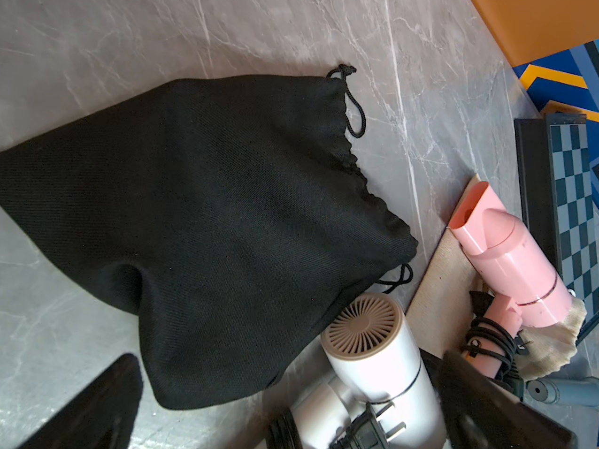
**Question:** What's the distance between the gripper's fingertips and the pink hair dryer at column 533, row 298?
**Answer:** around 36.1 centimetres

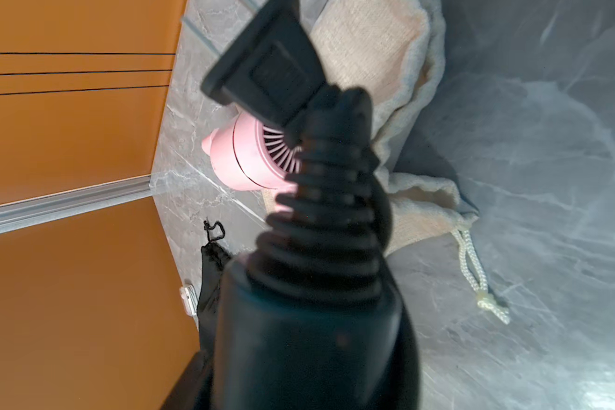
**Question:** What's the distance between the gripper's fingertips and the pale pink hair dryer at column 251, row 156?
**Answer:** around 14.0 centimetres

